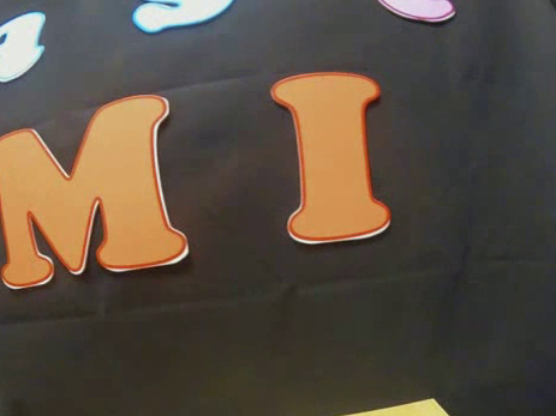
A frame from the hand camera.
Input: How far from the camera would you say point [226, 287] is, in millimeters?
Output: 603 millimetres
Input: From the camera, how far is point [165, 252], in millimeters?
Output: 590 millimetres
Input: What's the camera's distance to point [228, 391], in millimeters?
Output: 614 millimetres
Input: is the camera less than 1400 millimetres away from point [338, 369]
Output: Yep
Input: Say the depth of point [270, 251]. In millimeters, please.
Output: 605 millimetres
Input: Please estimate how far point [380, 389] lies from point [165, 252]. In millimeters, please.
Output: 487 millimetres
Input: Quick one: depth of point [274, 260], in millimeters?
Output: 606 millimetres
Input: Is point [380, 389] less than 900 millimetres out from the lens?
Output: Yep
